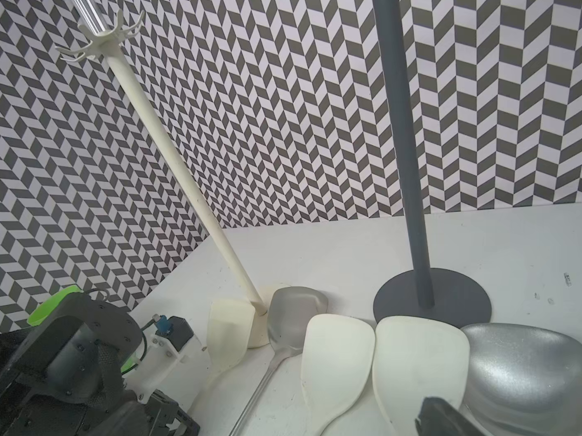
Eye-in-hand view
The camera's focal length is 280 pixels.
So is the spatula at [420, 360] left of the fingers, or right of them?

Right

What forward advance puts the fingertips level with the spatula at [420, 360]? Roughly is fine.

6 in

